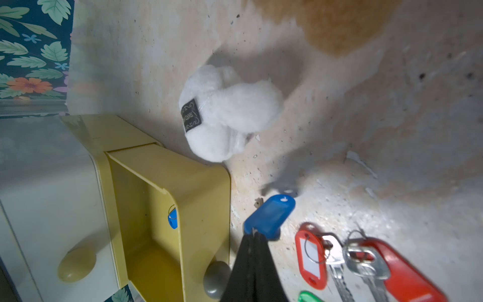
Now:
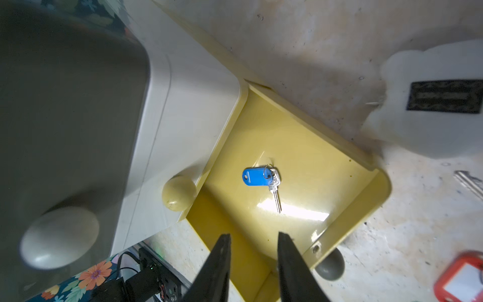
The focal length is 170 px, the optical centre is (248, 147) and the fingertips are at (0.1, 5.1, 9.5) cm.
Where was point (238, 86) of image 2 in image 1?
[93, 161]
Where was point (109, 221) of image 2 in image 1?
out of view
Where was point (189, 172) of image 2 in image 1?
[88, 242]
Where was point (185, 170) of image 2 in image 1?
[81, 242]
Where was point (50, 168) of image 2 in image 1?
out of view
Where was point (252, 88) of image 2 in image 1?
[111, 157]
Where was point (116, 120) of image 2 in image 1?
out of view
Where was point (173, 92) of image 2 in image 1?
[7, 197]
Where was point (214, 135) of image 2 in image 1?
[94, 204]
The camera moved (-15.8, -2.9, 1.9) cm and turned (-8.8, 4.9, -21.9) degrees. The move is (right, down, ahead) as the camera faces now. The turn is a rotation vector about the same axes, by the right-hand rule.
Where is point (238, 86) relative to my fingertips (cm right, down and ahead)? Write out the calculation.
In image 1: (93, 161)
Lens distortion: small
With the camera's turn undone = (93, 161) rotated by (8.8, -4.9, 21.9) degrees = (71, 67)
Parallax in x = 71 - 238 = -167 px
Pixels from centre = 71 - 248 = -177 px
Depth = (focal length * move right - pixels from centre * move ahead) / parallax = (170 * (-15.8) - (-177) * 1.9) / (-167) = (-2686 - (-336.3)) / (-167) = -2349.7 / (-167) = 14.1 cm
Right of the camera: about -0.8 cm
Down from the camera: about -4.7 cm
Offset = (right, down, depth) - fingertips = (-0.8, -4.7, 14.1) - (0.1, 5.1, 9.5) = (-0.9, -9.8, 4.6) cm
Is that point where the fingertips would close? no
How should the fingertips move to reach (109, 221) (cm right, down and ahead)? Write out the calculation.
In image 1: out of view, so can't triangulate
Depth: about 13.0 cm
Right of the camera: about -10.8 cm
Down from the camera: about 5.3 cm
Offset = (right, down, depth) - fingertips = (-10.8, 5.3, 13.0) - (0.1, 5.1, 9.5) = (-10.9, 0.2, 3.5) cm
Is that point where the fingertips would close? no
